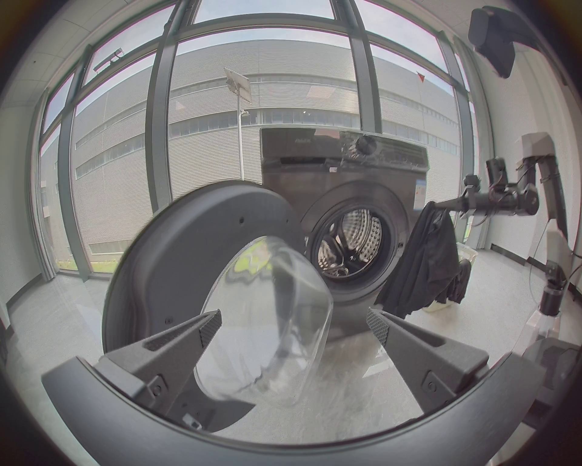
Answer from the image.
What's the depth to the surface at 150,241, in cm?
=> 10.2 cm.
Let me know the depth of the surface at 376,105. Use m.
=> 0.799 m.
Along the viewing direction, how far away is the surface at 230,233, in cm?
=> 17.2 cm.
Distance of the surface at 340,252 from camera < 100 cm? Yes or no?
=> Yes.
